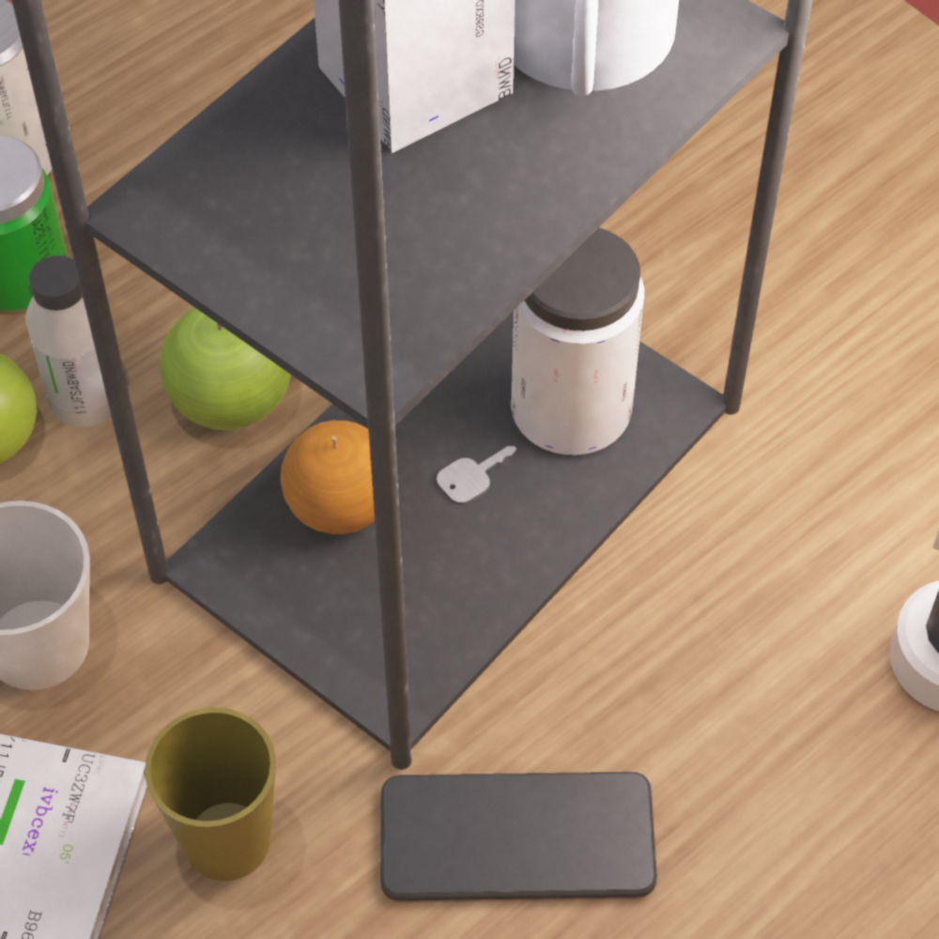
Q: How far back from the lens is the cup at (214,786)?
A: 3.9 feet
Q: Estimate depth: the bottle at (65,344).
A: 4.2 feet
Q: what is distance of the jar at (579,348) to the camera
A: 4.0 feet
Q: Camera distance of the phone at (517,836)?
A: 3.9 feet
